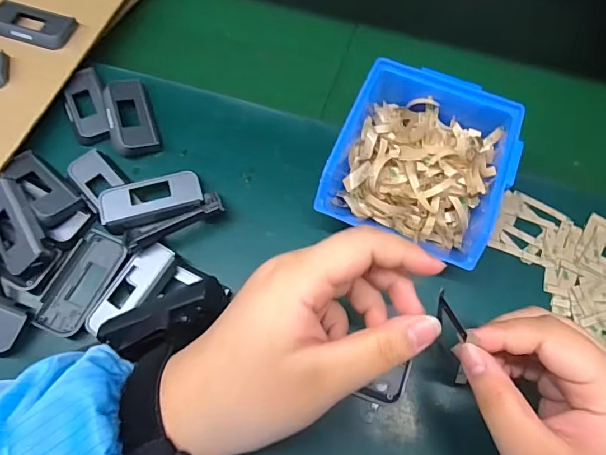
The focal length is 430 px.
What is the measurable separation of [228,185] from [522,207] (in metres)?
0.247

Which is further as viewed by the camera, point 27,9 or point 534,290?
point 27,9

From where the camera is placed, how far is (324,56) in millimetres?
447

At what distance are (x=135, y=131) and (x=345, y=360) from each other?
0.905ft

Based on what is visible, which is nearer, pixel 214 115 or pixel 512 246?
pixel 512 246

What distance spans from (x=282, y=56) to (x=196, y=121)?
13.3 centimetres

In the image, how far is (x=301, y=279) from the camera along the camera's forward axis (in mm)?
203

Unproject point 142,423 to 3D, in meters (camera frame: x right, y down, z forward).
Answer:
(-0.072, 0.089, 0.209)

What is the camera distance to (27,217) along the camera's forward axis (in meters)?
0.334

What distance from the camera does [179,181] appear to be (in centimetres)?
35.0

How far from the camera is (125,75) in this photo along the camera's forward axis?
394 millimetres

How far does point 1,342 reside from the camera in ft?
1.031

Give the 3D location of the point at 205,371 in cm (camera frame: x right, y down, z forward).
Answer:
(-4.4, 6.5, 20.4)

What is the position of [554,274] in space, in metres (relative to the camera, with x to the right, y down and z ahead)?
(0.198, 0.037, 0.327)

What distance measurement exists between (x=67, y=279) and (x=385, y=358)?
0.257 meters

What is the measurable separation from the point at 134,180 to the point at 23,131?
98 mm

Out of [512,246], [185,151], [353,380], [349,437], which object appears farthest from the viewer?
[185,151]

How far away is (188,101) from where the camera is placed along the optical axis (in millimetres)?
386

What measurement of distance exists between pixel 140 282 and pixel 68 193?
94 mm

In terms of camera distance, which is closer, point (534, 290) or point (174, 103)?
point (534, 290)

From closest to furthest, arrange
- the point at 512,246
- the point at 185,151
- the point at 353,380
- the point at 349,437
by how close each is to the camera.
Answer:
the point at 353,380 → the point at 349,437 → the point at 512,246 → the point at 185,151

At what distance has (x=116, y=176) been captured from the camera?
36.1cm

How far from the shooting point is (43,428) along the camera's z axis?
19.9 cm
